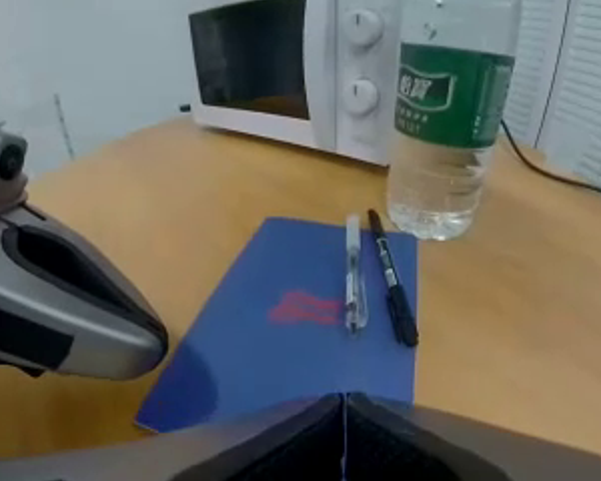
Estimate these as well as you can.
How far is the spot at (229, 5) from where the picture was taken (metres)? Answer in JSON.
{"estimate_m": 0.38}
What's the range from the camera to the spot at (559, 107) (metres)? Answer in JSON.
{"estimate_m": 0.44}
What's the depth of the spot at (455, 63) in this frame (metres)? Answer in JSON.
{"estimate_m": 0.17}
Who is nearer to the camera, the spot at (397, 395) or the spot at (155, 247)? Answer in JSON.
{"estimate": "spot at (397, 395)"}
